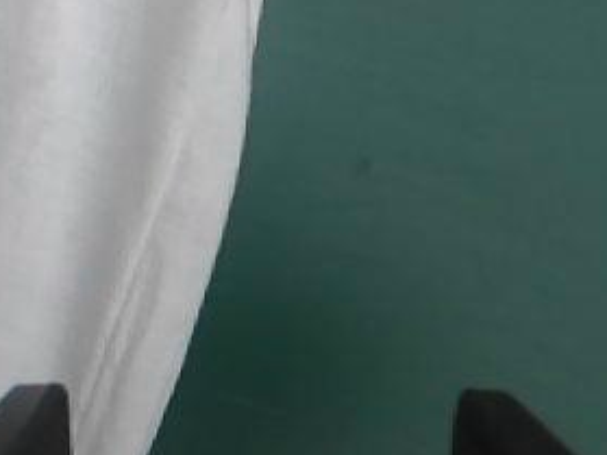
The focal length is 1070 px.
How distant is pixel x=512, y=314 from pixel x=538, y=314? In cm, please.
0.5 centimeters

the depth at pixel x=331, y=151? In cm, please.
22.1 centimeters

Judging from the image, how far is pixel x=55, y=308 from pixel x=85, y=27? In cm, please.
5.5 centimeters

